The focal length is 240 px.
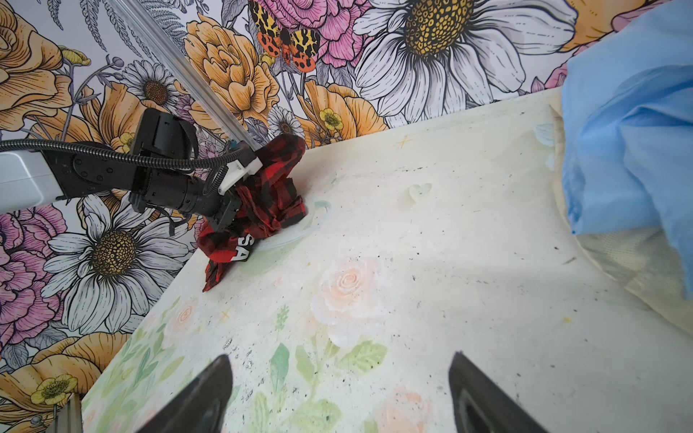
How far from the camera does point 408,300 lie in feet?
0.867

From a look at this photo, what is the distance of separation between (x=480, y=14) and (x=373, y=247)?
330mm

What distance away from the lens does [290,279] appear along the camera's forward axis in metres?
0.386

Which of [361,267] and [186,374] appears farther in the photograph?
[186,374]

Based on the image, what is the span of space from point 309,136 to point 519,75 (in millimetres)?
473

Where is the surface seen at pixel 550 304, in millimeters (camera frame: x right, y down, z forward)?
(172, 57, 198)

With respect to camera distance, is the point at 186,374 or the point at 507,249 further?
the point at 186,374

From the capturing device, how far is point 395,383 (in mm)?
224

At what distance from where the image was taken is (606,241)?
193mm

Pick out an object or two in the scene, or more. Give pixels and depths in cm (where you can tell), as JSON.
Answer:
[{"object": "cream cloth", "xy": [630, 262]}, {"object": "white lettering", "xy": [242, 251], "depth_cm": 47.3}]

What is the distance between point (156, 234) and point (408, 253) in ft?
2.191

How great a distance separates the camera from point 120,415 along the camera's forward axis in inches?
16.14

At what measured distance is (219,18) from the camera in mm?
519

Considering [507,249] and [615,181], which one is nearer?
[615,181]

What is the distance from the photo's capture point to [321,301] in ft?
1.076

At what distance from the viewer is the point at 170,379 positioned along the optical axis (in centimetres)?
39.8

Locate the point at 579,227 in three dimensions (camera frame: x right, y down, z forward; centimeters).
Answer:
(18.4, -0.1, 18.7)

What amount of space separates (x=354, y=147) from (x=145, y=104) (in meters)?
0.548
